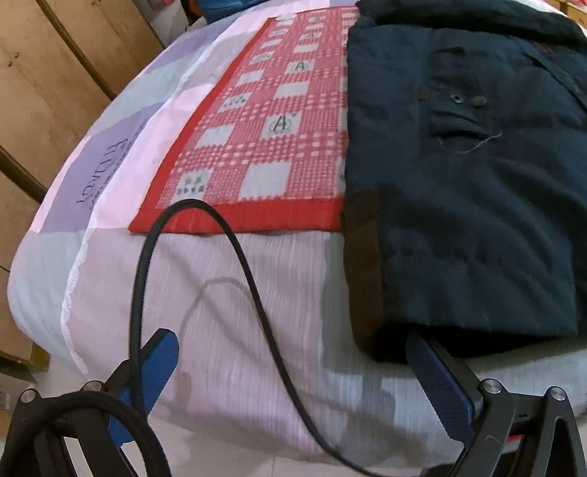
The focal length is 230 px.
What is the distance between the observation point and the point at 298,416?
0.101 meters

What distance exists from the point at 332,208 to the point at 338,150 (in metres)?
0.057

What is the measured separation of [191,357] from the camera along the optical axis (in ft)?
0.417

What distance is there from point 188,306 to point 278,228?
81 millimetres

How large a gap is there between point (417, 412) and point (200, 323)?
13.9 cm

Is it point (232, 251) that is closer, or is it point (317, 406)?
point (317, 406)

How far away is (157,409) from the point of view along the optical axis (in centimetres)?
11.6

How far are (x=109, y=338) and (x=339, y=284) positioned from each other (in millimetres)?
204

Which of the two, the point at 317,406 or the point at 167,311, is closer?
the point at 317,406

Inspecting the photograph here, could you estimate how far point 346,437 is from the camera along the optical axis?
8.9 cm

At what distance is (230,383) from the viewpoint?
4.53 inches

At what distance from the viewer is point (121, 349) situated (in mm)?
145

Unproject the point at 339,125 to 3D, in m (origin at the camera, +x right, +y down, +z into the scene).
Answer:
(0.043, -0.107, 0.186)

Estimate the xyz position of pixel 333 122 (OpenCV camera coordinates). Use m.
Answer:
(0.039, -0.113, 0.191)

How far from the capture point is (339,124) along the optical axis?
0.187 metres

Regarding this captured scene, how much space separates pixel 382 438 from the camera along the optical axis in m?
0.083
